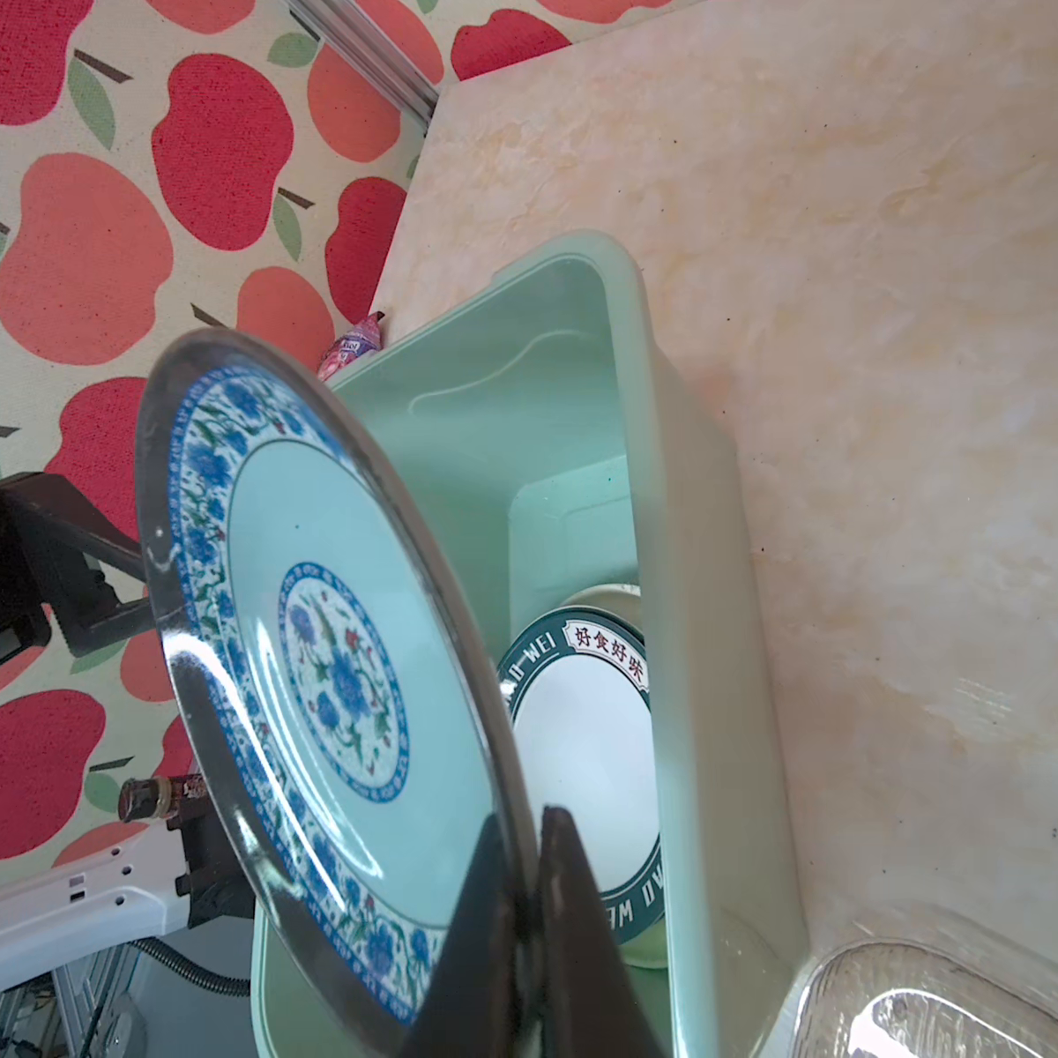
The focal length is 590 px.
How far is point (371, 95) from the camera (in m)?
0.768
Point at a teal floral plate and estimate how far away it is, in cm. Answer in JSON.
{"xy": [336, 681], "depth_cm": 14.8}
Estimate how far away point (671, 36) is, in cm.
52.7
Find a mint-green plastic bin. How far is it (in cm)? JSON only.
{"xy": [565, 465], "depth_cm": 47.9}
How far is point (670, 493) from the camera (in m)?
0.223
